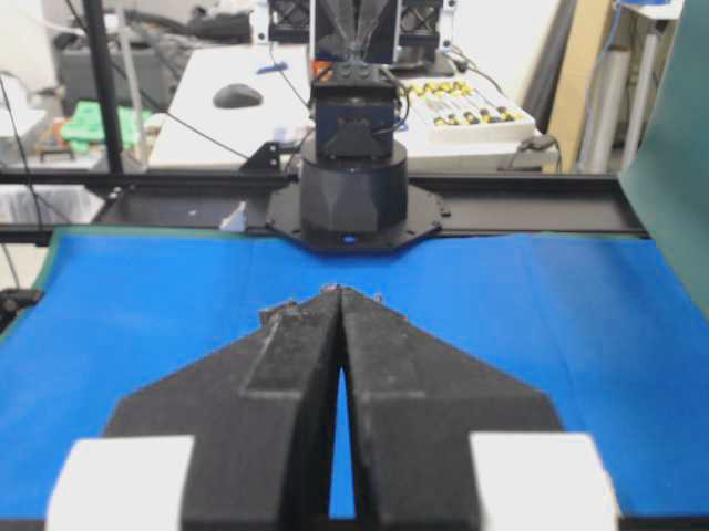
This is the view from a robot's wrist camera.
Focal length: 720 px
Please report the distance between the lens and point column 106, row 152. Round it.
38 inches

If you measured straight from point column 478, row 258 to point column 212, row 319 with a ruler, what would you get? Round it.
12 inches

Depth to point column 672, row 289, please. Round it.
29 inches

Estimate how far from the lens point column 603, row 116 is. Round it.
78 inches

